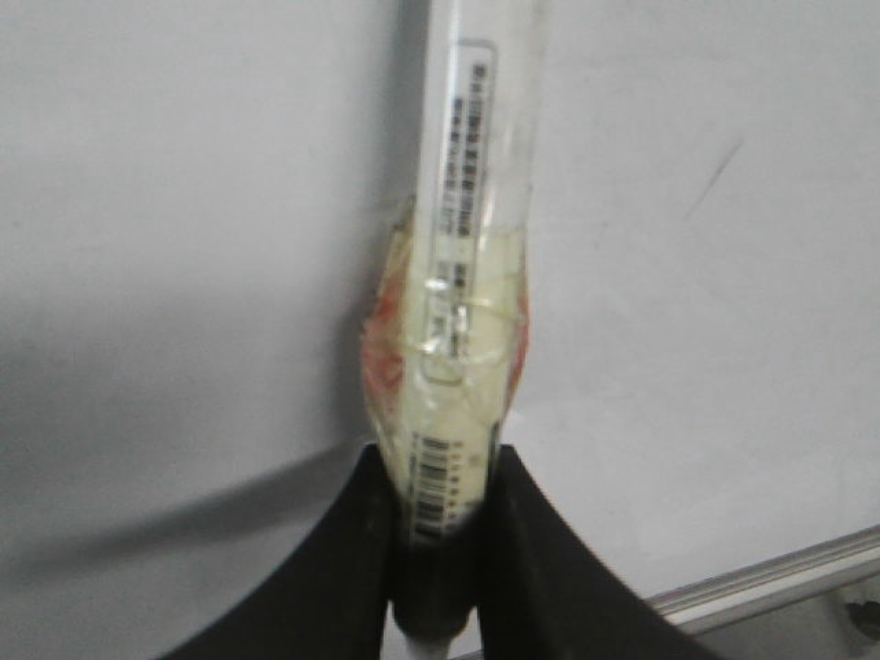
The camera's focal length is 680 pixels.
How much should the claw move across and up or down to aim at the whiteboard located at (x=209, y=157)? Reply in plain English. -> The lateral and vertical move bringing the gripper in line with the whiteboard is 3.2 centimeters left and 5.7 centimeters up.
